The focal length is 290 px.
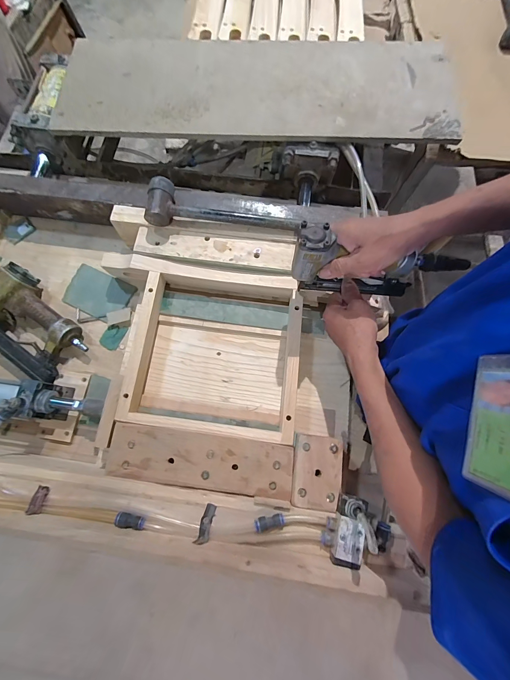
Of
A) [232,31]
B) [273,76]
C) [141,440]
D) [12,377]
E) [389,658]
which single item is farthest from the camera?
[232,31]

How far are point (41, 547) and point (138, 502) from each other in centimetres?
11.4

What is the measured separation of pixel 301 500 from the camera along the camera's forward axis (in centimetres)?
42.8

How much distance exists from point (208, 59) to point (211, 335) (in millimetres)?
618

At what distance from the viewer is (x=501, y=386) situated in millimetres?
231

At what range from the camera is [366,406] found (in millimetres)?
395

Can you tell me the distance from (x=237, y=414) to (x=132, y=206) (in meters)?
0.455

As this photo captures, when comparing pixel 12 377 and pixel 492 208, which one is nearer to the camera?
pixel 492 208

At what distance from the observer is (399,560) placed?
0.420 meters

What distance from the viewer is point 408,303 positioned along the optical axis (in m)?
1.273

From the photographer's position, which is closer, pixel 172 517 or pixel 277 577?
pixel 277 577

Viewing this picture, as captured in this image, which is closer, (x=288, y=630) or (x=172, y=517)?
(x=288, y=630)

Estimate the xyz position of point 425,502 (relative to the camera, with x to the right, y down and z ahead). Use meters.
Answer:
(0.177, 0.169, 0.312)

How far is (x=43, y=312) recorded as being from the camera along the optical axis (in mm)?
524

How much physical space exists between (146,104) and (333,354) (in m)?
0.650

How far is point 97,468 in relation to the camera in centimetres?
47.0

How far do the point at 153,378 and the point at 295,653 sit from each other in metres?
0.412

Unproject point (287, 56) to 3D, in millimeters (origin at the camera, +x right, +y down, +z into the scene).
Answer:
(68, -613, 607)

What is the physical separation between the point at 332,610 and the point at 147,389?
0.400m

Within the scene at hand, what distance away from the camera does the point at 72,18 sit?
149.2 centimetres

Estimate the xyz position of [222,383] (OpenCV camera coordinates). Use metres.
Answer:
(-0.063, 0.081, 0.533)

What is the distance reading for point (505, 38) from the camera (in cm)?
79.6

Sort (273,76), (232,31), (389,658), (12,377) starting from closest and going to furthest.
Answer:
(389,658) → (12,377) → (273,76) → (232,31)
